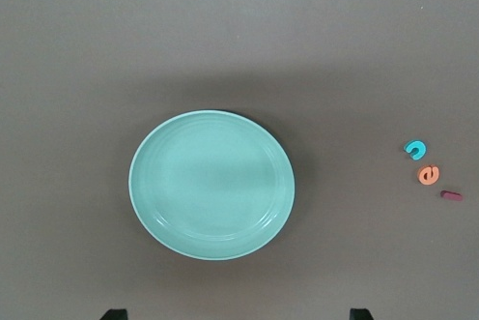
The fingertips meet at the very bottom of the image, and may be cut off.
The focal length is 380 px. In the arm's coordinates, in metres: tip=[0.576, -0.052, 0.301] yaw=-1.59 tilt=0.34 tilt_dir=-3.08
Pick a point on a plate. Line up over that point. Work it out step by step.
Plate: pixel (212, 181)
Spot straight below the gripper: (246, 124)
Gap right in the image ≈ -0.044 m
Gap up in the image ≈ -0.074 m
Image right, in the arm's axes = (cos(yaw), sin(yaw)) = (cos(-1.59), sin(-1.59)) = (-0.019, -1.000)
Image up, in the arm's axes = (-sin(yaw), cos(yaw)) = (1.000, -0.019)
Move = gap right · image right + gap up · image up = -0.044 · (-0.019, -1.000) + (-0.074) · (1.000, -0.019) = (-0.073, 0.045) m
Target = tip + move = (0.576, -0.052) + (-0.073, 0.045) = (0.503, -0.007) m
Distance to move = √((-0.073)² + 0.045²) = 0.086 m
Already lined up (within 0.02 m)? 0.086 ≥ 0.02, so no
